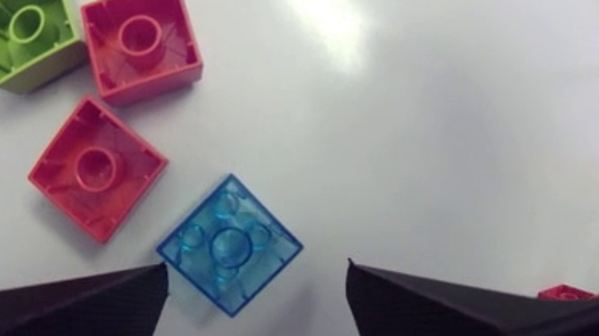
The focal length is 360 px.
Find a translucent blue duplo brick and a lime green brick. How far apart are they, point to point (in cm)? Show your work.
Translucent blue duplo brick: pixel (230, 247), depth ≈ 10.5 cm
Lime green brick: pixel (32, 27), depth ≈ 9.8 cm
Difference across the image ≈ 9.9 cm
Depth difference = 10.5 - 9.8 = 0.7 cm
Distance = sqrt(difference across the image^2 + depth difference^2) = sqrt(9.9^2 + 0.7^2) = 9.9 cm
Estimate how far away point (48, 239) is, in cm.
11.5
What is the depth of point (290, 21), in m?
0.13
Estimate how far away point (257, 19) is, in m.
0.12
